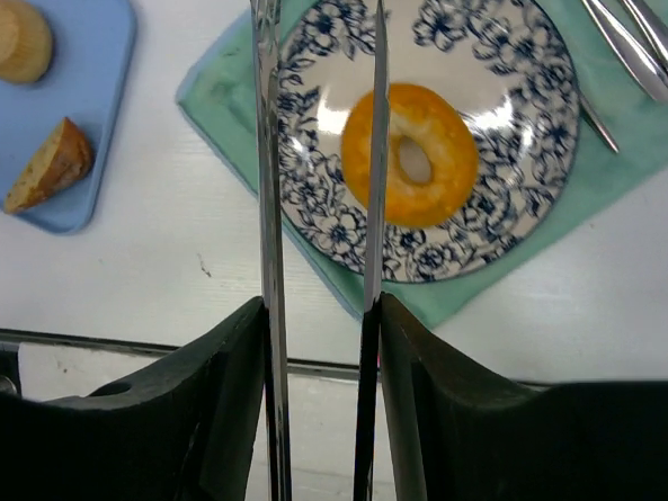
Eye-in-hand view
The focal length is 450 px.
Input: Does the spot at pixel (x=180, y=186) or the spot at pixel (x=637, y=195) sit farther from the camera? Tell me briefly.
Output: The spot at pixel (x=180, y=186).
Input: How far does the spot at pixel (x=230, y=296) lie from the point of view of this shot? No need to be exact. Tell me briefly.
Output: The spot at pixel (x=230, y=296) sits about 38 centimeters away.
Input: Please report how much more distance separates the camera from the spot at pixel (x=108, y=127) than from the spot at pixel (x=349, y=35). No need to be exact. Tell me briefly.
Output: About 6 centimeters.
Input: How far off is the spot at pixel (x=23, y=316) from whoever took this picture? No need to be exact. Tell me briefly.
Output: 44 centimeters.
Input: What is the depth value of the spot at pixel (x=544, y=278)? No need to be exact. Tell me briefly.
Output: Maybe 32 centimeters.
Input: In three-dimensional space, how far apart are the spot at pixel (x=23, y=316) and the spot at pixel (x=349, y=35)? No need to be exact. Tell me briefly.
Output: About 40 centimeters apart.
